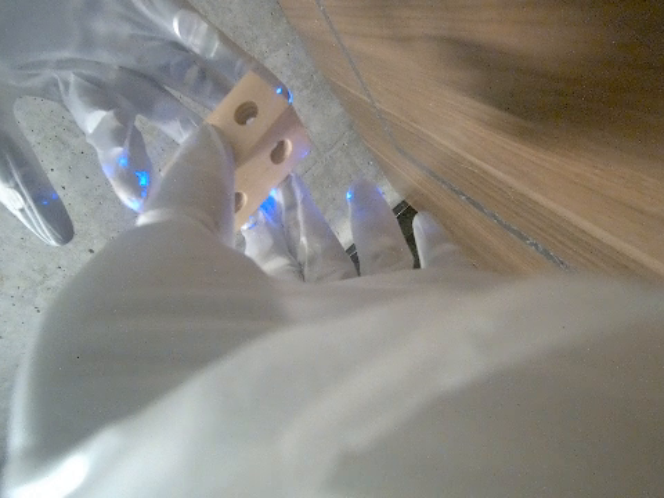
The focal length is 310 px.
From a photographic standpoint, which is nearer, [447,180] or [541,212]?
[541,212]

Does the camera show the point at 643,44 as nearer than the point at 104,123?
Yes

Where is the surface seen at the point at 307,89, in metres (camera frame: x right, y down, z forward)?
(-0.050, -0.302, 0.644)

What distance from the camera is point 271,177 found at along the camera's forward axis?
136 millimetres

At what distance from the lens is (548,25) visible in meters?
0.138

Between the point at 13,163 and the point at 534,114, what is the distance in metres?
0.285

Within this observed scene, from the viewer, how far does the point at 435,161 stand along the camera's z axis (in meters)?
0.382

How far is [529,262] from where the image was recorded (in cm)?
34.2

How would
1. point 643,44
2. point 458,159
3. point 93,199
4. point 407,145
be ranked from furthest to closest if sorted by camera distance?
point 93,199 → point 407,145 → point 458,159 → point 643,44

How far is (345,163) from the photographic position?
765 millimetres

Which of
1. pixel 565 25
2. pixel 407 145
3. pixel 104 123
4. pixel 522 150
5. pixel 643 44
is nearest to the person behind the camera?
pixel 643 44

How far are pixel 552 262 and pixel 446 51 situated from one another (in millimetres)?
202

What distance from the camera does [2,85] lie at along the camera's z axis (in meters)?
0.152

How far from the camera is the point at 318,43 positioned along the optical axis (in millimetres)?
485

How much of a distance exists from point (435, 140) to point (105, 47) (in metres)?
0.290

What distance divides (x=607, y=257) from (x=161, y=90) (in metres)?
0.306

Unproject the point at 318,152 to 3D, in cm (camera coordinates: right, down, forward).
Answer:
(-3.0, -20.5, 72.7)

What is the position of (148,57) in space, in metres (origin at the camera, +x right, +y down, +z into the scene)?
(-0.103, -0.099, 0.175)

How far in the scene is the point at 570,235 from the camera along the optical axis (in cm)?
23.5

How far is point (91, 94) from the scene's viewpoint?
0.166 metres

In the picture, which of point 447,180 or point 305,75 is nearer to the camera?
point 447,180

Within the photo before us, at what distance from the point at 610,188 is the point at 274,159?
17.9 cm

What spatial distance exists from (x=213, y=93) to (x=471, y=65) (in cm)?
16.4
